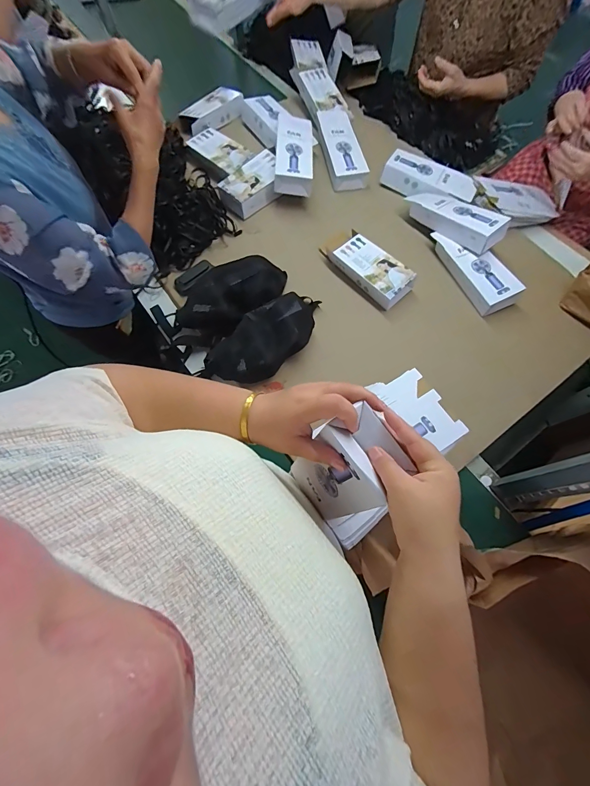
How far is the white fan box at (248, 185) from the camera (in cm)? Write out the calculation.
Edges: (220, 198), (275, 158)
True size: about 18.4 cm
Apparent size = sqrt((275 - 220)^2 + (198 - 158)^2) = 68 px
Focal length: about 350 px
Depth = focal length * true size / apparent size = 350 * 18.4 / 68 = 94.7 cm
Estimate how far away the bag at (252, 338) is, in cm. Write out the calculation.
Edges: (221, 380), (310, 298)
True size: about 26.9 cm
Apparent size = sqrt((310 - 221)^2 + (380 - 298)^2) = 121 px
Depth = focal length * true size / apparent size = 350 * 26.9 / 121 = 77.8 cm
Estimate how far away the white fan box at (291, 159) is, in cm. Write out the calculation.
Edges: (296, 117), (293, 195)
True size: about 21.0 cm
Apparent size = sqrt((296 - 293)^2 + (195 - 117)^2) = 78 px
Depth = focal length * true size / apparent size = 350 * 21.0 / 78 = 94.2 cm
